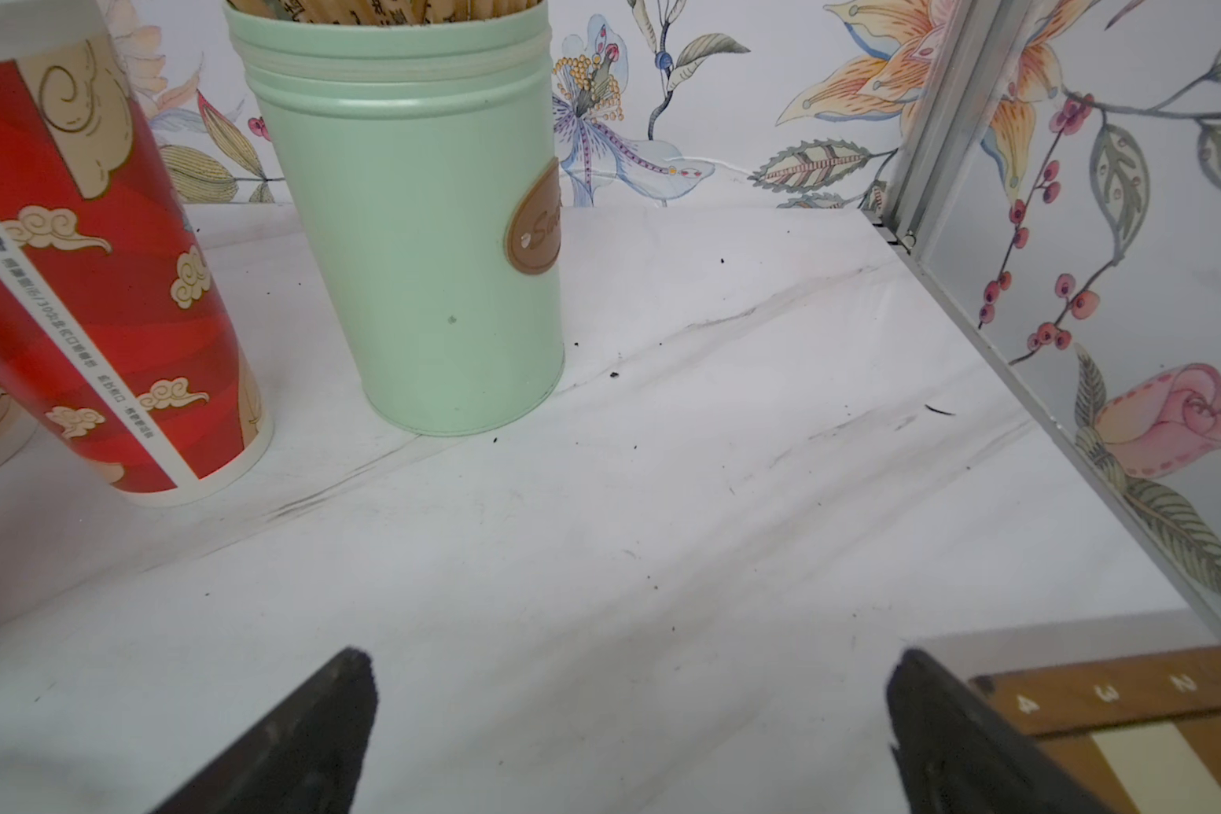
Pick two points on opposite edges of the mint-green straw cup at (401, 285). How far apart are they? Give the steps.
Physical size: about 15.3 cm
Edge pixels: (387, 27), (409, 430)
Apparent size = sqrt((409 - 387)^2 + (430 - 27)^2) = 404 px
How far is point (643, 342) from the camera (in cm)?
30.5
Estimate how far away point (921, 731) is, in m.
0.087
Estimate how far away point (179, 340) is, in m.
0.186
